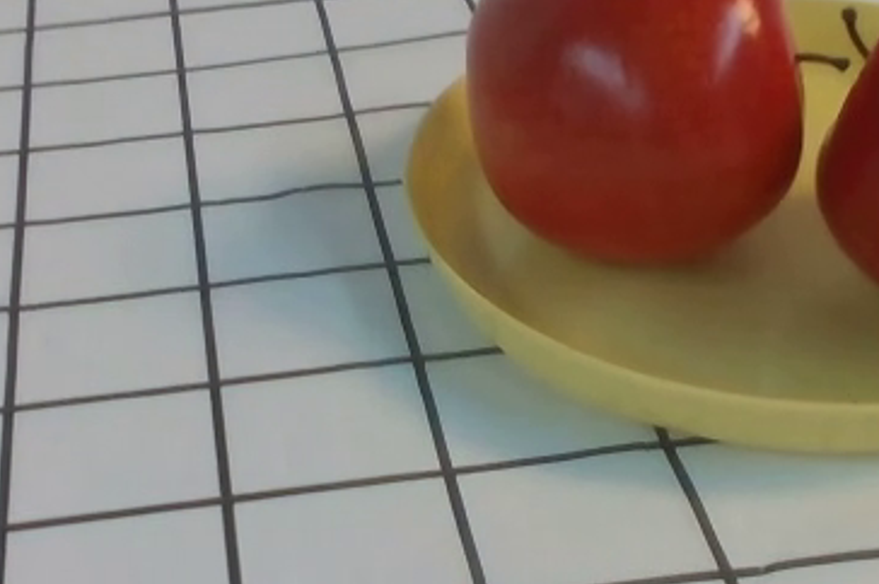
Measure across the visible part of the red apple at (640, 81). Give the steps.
Real span: about 7.1 cm
Opposite edges: (469, 110), (793, 57)
Apparent span = sqrt((793 - 469)^2 + (110 - 57)^2) = 328 px
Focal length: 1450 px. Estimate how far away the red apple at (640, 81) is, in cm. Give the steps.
Depth = focal length * real span / apparent span = 1450 * 7.1 / 328 = 31.4 cm
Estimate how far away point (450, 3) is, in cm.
47.6
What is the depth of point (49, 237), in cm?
39.0
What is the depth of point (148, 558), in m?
0.30
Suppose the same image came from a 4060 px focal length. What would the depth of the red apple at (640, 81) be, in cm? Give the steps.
Depth = focal length * real span / apparent span = 4060 * 7.1 / 328 = 87.9 cm
